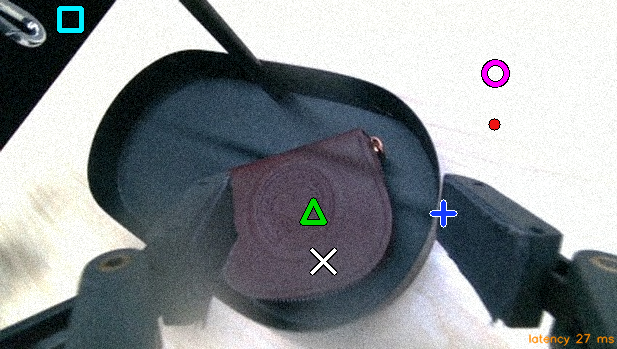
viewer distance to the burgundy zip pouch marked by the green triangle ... 0.171 meters.
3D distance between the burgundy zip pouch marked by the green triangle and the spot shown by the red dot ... 0.117 meters.
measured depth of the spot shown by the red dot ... 0.183 meters.
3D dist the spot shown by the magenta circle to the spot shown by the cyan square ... 0.622 meters.
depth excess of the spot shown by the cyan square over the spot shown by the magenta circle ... 0.316 meters.
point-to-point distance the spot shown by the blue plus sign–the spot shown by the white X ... 0.078 meters.
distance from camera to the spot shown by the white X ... 0.161 meters.
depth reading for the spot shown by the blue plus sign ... 0.099 meters.
